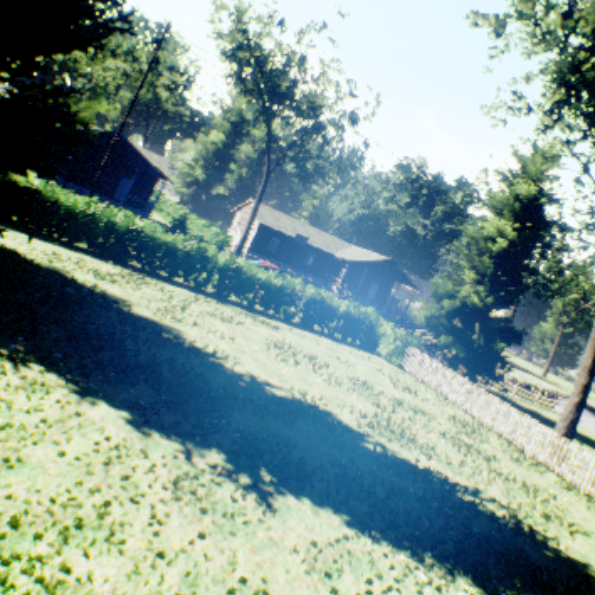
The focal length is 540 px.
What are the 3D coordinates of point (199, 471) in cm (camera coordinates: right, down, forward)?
(-153, 276, 933)

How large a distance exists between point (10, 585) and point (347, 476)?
23.2 feet

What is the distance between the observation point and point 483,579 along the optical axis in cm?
950

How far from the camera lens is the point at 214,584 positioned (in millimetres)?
6836

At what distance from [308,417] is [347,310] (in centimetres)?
1630

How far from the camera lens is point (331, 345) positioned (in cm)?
2737

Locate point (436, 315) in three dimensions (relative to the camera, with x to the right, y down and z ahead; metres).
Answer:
(9.02, 1.03, 34.13)

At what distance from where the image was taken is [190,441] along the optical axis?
33.8 ft

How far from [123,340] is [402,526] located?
817 cm

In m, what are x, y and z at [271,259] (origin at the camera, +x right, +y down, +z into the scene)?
(-2.79, -4.71, 63.63)

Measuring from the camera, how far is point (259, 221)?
61007mm

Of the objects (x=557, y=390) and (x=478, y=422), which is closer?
(x=478, y=422)

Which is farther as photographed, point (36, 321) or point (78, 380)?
point (36, 321)

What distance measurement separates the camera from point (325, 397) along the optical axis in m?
17.0

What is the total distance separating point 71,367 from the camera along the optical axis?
11.3 meters

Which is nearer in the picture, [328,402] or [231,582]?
[231,582]

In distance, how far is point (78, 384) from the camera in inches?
420

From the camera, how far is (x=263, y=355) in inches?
753

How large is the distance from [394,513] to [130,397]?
5.57m

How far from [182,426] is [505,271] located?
91.8 feet

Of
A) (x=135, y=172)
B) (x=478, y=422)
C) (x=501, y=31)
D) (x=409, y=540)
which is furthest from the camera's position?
(x=135, y=172)

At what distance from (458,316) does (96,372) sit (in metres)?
27.4

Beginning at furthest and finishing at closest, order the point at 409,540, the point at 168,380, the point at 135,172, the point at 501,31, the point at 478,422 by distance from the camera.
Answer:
the point at 135,172, the point at 501,31, the point at 478,422, the point at 168,380, the point at 409,540
